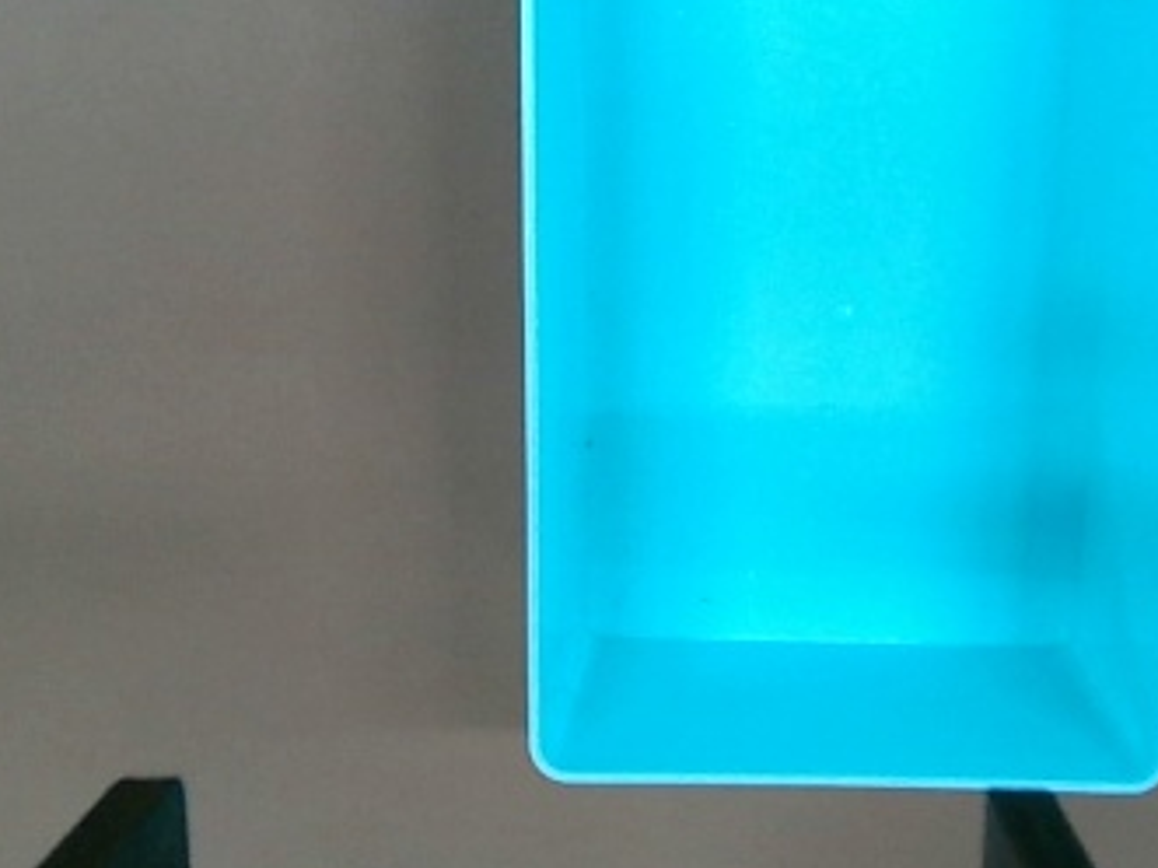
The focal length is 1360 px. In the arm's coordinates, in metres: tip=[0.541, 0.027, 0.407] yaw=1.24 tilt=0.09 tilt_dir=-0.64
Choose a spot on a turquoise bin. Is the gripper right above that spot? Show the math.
Turquoise bin: at (883, 162)
Where the gripper would land: (676, 280)
Error right in the picture ≈ 0.082 m
Error up in the picture ≈ 0.047 m
Picture right, in the arm's axes = (cos(yaw), sin(yaw)) = (cos(1.24), sin(1.24)) = (0.325, 0.946)
Picture up, in the arm's axes = (-sin(yaw), cos(yaw)) = (-0.946, 0.325)
Move = error right * picture right + error up * picture up = 0.082 * (0.325, 0.946) + 0.047 * (-0.946, 0.325) = (-0.018, 0.093) m
Target = tip + move = (0.541, 0.027) + (-0.018, 0.093) = (0.523, 0.120) m
Length of the move = sqrt((-0.018)^2 + 0.093^2) = 0.095 m
Lined up (within 0.02 m)? 0.095 >= 0.02, so no
